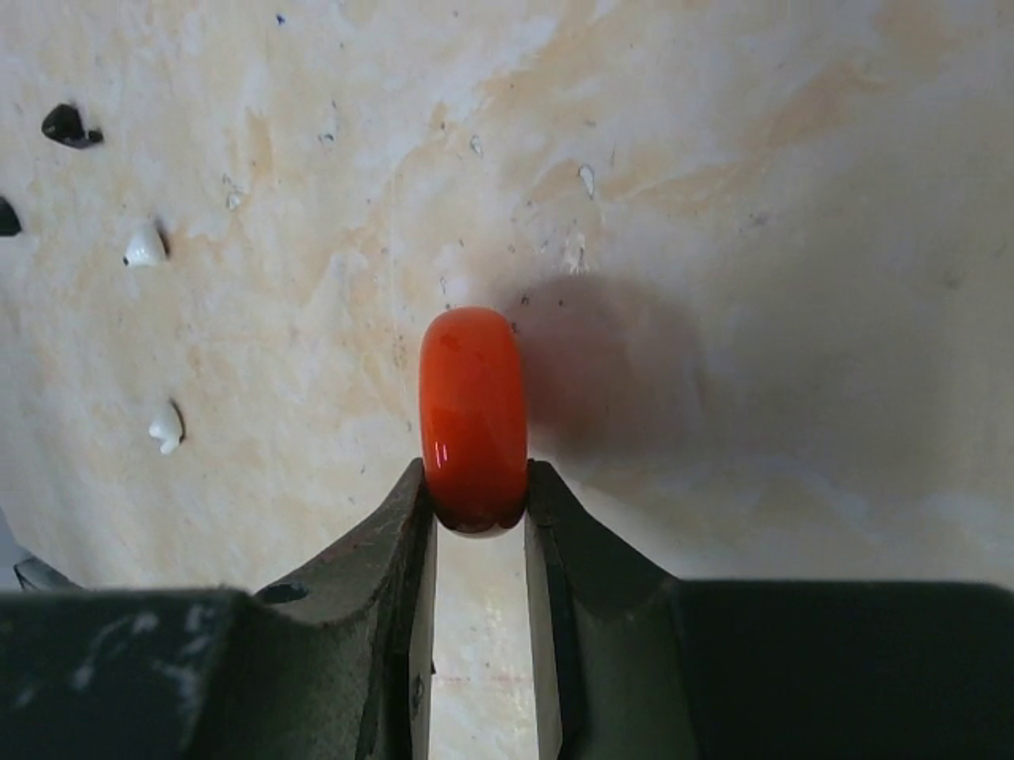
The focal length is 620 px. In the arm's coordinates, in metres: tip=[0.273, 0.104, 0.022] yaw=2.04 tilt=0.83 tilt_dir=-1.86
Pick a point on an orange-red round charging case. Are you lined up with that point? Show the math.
Orange-red round charging case: at (472, 415)
Where the gripper would land if lowered vertically: (525, 450)
Gap right in the picture ≈ 0.014 m (measured in the arm's xy plane; from this camera angle, the point appears left of the landing spot)
Gap up in the picture ≈ 0.025 m
Picture right, in the arm's axes = (cos(yaw), sin(yaw)) = (cos(2.04), sin(2.04)) = (-0.452, 0.892)
Picture up, in the arm's axes = (-sin(yaw), cos(yaw)) = (-0.892, -0.452)
Move = gap right * picture right + gap up * picture up = 0.014 * (-0.452, 0.892) + 0.025 * (-0.892, -0.452) = (-0.029, 0.001) m
Goal = tip + move = (0.273, 0.104) + (-0.029, 0.001) = (0.244, 0.105) m
Distance to move = sqrt((-0.029)^2 + 0.001^2) = 0.029 m
Lined up (within 0.02 m)? 0.029 >= 0.02, so no
